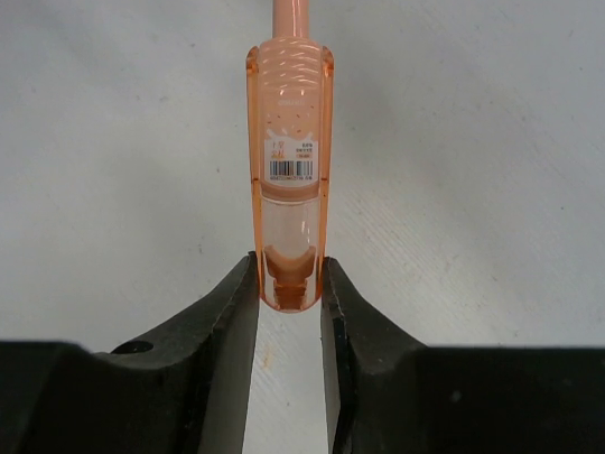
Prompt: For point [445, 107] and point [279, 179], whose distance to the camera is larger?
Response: Between point [445, 107] and point [279, 179], the object deeper in the scene is point [445, 107].

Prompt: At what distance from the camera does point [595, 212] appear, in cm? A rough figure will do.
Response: From where the picture was taken, point [595, 212] is about 30 centimetres away.

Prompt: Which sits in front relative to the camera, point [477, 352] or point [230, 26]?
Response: Comparing point [477, 352] with point [230, 26], the nearer to the camera is point [477, 352].

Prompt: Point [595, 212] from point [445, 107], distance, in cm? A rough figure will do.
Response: The straight-line distance between point [595, 212] and point [445, 107] is 13 centimetres.

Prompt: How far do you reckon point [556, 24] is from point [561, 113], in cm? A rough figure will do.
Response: The direct distance between point [556, 24] and point [561, 113] works out to 7 centimetres.

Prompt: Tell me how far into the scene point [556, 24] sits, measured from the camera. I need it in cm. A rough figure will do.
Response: The camera is separated from point [556, 24] by 30 centimetres.

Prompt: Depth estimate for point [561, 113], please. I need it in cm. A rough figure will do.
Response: From where the picture was taken, point [561, 113] is about 30 centimetres away.

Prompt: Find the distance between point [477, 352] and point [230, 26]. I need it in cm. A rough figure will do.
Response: Point [477, 352] and point [230, 26] are 33 centimetres apart.

